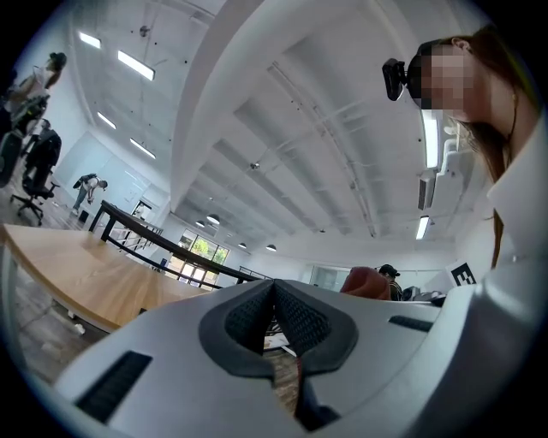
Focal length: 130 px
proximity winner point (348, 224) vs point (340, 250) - Point (348, 224).
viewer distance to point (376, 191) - 2.78 m.
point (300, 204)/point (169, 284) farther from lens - Point (300, 204).
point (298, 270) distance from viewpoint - 6.98 m.
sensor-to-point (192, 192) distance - 6.38 m.
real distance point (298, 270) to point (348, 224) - 3.93 m.
